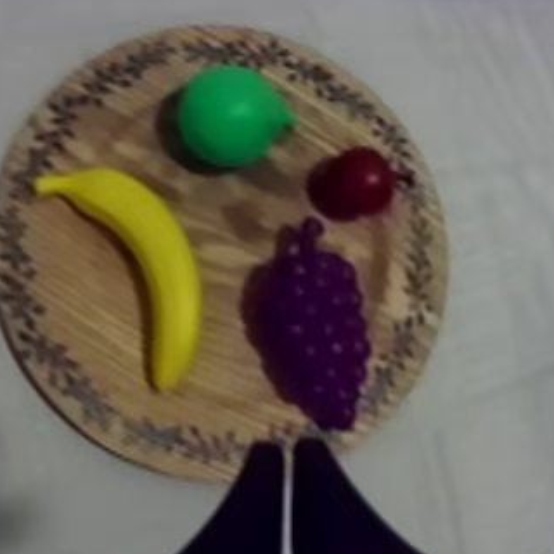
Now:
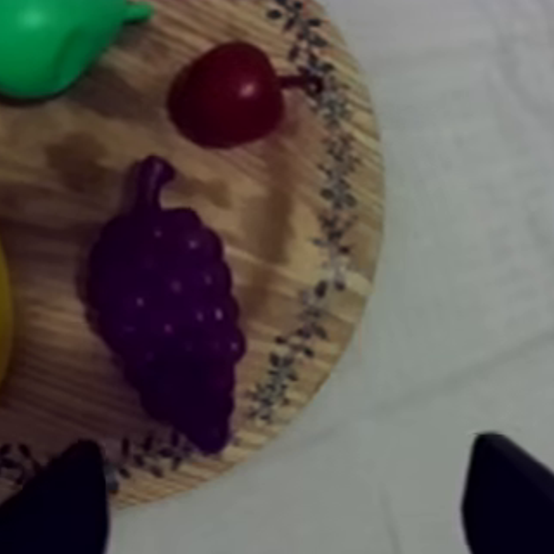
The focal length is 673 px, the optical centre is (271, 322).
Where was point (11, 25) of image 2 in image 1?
[224, 111]
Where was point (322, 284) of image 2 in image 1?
[409, 319]
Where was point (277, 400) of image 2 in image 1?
[380, 400]
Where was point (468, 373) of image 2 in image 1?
[500, 393]
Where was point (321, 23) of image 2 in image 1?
[406, 142]
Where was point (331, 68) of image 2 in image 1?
[413, 173]
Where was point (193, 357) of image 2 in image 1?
[341, 353]
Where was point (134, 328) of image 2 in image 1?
[302, 330]
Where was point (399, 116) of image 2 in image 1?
[451, 210]
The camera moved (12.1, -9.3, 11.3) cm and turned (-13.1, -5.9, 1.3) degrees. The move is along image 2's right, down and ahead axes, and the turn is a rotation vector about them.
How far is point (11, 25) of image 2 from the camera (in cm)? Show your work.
Same point in image 1: (224, 111)
Lens distortion: too large to triangulate
Estimated depth ≈ 25.1 cm
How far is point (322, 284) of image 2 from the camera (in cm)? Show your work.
Same point in image 1: (409, 319)
Lens distortion: small
Without the rotation = (409, 319) rotated by (13.1, 5.9, -1.3) degrees = (487, 156)
Shift in x = 487 - 322 = 165 px
Pixels from centre = 487 - 271 = 216 px
Depth = (focal length · move right - pixels from centre · move ahead) / shift = (673 · 12.1 - 216 · 11.3) / 165 = (8143.3 - 2440.8) / 165 = 5702.5 / 165 = 34.6 cm
